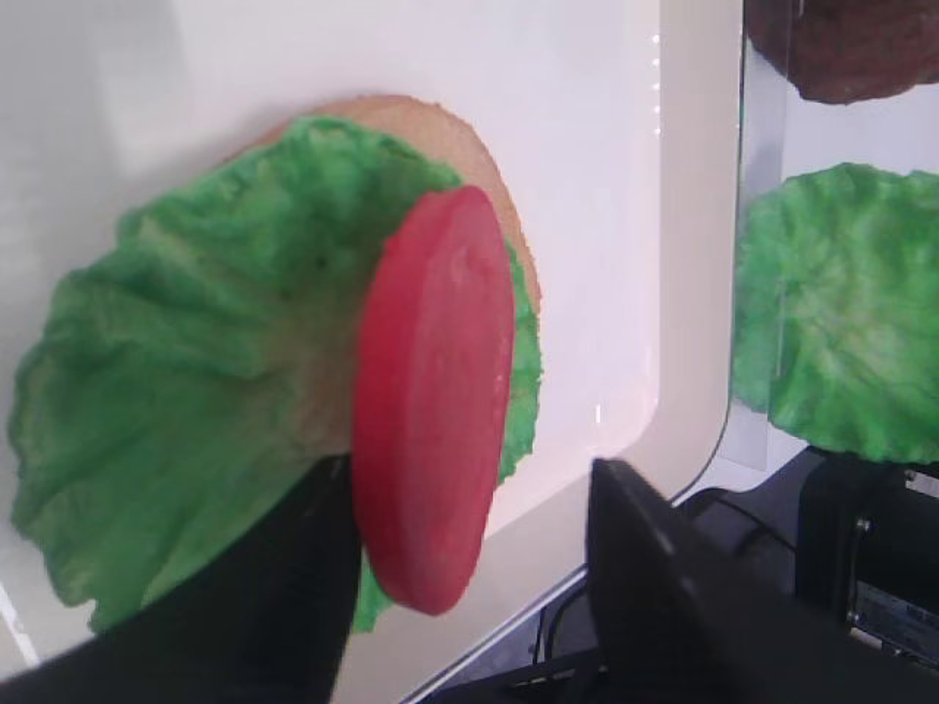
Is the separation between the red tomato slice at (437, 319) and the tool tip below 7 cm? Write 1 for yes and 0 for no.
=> 1
